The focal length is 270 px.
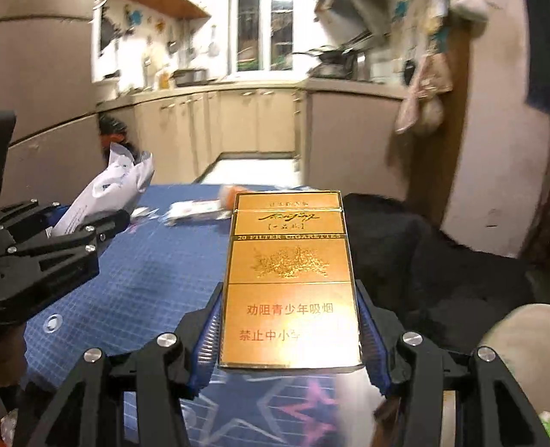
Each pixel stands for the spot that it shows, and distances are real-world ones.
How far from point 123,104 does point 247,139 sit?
5.567 ft

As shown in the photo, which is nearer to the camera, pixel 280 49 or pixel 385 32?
pixel 385 32

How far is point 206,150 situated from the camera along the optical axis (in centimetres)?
225.0

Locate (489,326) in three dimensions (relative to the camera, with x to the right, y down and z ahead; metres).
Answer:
(0.654, 0.320, 0.563)

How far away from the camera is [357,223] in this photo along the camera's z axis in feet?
2.981

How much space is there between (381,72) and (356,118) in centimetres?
81.5

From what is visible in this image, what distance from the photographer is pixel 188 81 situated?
7.172 feet

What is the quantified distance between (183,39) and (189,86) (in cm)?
84.7

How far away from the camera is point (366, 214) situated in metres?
0.933

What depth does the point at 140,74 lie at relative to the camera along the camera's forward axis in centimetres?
178.0

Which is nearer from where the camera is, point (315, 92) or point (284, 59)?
point (315, 92)

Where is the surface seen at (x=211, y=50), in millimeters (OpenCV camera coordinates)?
(-765, -1988, 2496)

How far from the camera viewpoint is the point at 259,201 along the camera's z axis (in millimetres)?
132

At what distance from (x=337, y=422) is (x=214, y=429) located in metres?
0.114

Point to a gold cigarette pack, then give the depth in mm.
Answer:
[290, 281], 105 mm

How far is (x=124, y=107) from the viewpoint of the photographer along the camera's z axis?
1056 mm

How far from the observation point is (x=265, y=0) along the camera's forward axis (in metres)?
2.260

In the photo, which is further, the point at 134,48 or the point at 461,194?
the point at 134,48
